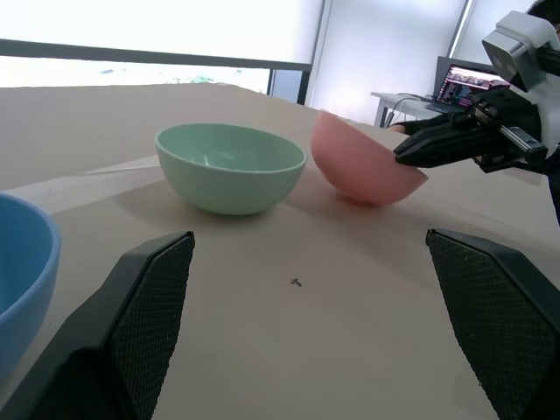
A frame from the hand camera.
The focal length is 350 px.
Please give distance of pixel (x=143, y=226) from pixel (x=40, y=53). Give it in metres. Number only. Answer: 0.74
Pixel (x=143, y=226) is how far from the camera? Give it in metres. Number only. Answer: 0.28
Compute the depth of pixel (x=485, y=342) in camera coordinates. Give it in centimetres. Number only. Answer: 8
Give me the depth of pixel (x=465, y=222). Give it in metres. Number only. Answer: 0.38
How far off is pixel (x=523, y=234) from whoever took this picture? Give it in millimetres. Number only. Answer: 373
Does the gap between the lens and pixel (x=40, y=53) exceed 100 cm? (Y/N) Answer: N
